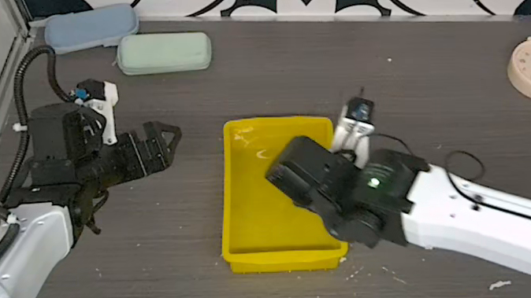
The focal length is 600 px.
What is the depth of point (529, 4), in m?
1.247
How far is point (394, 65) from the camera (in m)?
1.162
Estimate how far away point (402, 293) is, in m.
0.884
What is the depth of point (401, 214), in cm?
53.7
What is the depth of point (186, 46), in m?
1.144
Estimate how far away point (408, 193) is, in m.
0.543
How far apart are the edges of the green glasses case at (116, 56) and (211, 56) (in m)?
0.182
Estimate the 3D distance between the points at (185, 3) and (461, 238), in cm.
86.9
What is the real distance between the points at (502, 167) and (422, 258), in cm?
33.6
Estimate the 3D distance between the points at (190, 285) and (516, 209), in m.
0.546
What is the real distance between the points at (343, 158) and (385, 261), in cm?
35.9
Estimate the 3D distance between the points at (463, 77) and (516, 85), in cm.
9.7
